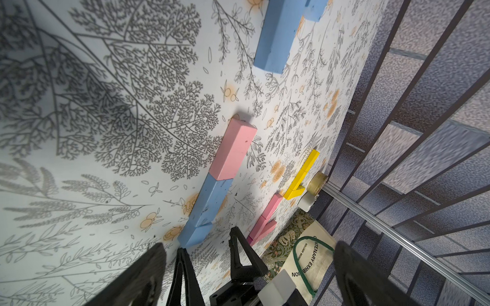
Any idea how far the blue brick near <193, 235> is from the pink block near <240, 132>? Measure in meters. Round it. 0.12 meters
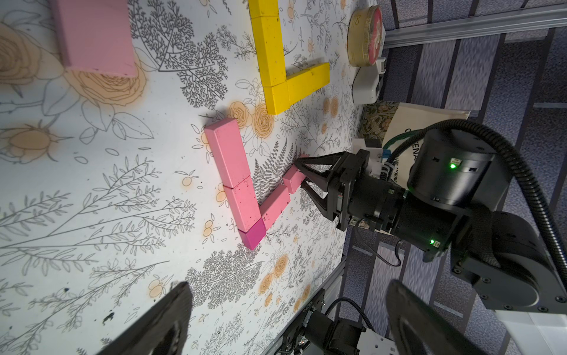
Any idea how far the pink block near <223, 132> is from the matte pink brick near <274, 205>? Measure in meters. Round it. 0.13 meters
